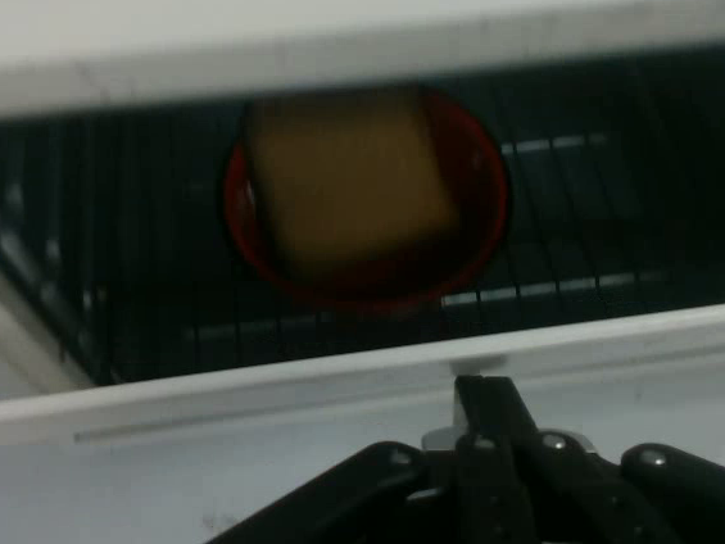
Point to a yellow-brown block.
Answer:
(352, 185)

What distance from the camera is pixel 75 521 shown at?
1.384ft

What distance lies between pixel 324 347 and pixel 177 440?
99mm

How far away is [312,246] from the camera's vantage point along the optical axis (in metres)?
0.427

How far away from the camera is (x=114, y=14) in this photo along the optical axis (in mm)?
186

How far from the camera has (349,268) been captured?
42.7 centimetres

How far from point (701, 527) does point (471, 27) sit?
0.402ft

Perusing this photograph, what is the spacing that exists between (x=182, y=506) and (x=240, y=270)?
139mm

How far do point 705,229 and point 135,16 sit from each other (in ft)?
1.286

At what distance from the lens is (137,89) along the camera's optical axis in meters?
0.191

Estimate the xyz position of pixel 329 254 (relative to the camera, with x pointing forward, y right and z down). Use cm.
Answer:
(42.7, -1.8, -1.0)

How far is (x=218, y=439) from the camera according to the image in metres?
0.442

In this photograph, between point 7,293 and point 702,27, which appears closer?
point 702,27

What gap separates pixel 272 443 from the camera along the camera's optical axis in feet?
1.443

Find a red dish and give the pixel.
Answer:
[476,249]

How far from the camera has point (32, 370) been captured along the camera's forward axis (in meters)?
0.332

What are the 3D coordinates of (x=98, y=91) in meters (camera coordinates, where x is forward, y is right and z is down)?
(0.190, -0.064, -0.044)

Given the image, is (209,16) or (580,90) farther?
(580,90)

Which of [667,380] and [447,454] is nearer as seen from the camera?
[447,454]
